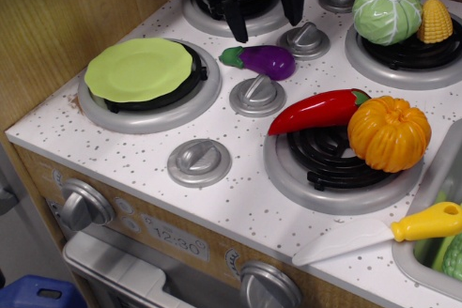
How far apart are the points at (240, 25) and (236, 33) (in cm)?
0.9
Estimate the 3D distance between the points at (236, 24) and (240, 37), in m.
0.016
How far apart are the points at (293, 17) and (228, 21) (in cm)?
6.8
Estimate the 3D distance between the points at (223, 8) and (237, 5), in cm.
1.2
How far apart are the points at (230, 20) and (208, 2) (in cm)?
2.5
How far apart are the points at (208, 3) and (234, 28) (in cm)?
3.3
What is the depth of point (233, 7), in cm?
51.5
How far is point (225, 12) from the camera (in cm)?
51.7
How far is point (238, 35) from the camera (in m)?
0.540
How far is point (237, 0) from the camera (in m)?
0.512
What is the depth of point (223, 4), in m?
0.510
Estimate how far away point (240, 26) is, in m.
0.534
